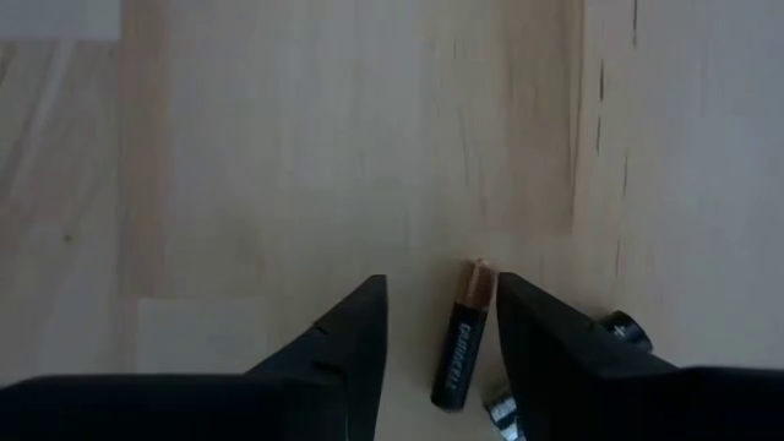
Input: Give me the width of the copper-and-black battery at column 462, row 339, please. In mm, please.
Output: 10 millimetres
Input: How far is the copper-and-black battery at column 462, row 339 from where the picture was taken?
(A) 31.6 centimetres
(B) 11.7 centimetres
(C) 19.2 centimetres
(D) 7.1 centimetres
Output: (B)
